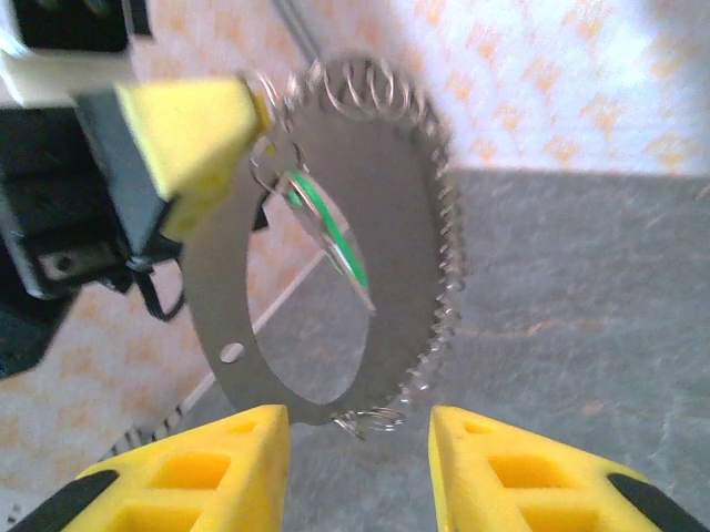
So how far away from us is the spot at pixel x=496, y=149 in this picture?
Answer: approximately 29.2 in
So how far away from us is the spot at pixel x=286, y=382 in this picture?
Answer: approximately 25.9 in
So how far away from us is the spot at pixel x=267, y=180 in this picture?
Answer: approximately 5.9 in
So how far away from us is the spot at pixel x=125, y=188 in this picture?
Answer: approximately 5.6 in
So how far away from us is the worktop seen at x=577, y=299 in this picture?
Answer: approximately 19.9 in
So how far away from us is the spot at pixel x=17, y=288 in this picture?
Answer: approximately 9.2 in
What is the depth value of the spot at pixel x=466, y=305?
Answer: approximately 23.1 in
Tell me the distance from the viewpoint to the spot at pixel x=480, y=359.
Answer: approximately 20.4 in
